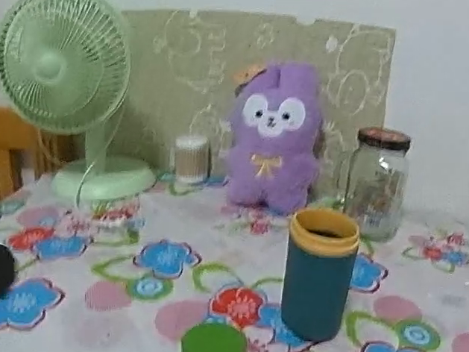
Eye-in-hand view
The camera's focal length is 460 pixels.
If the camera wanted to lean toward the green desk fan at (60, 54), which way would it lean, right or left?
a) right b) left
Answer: b) left
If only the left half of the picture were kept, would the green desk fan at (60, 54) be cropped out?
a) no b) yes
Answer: a) no
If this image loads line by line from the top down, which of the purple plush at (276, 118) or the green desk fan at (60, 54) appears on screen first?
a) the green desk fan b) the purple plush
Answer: a) the green desk fan
